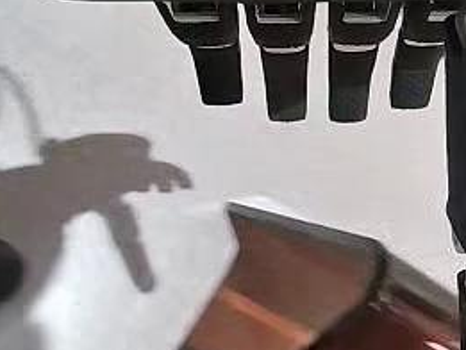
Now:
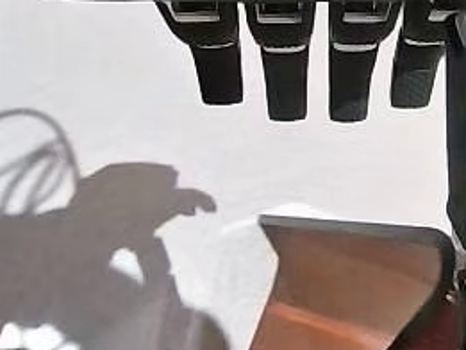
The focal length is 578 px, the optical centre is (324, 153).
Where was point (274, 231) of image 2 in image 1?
[238, 219]
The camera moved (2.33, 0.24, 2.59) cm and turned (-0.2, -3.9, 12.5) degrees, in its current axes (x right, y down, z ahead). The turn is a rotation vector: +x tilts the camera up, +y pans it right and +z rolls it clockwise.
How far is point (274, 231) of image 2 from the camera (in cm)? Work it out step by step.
Same point in image 1: (238, 219)
Lens distortion: small
Without the rotation = (238, 219) rotated by (0.2, 3.9, -12.5) degrees = (294, 229)
Disparity in x = 294 − 274 = 20 px
Pixels from centre = 294 − 324 = -30 px
Depth = (focal length × move right − pixels from centre × move ahead) ÷ disparity = (578 × 2.33 − (-30) × 2.59) ÷ 20 = (1346.74 − (-77.7)) ÷ 20 = 1424.44 ÷ 20 = 71.2 cm
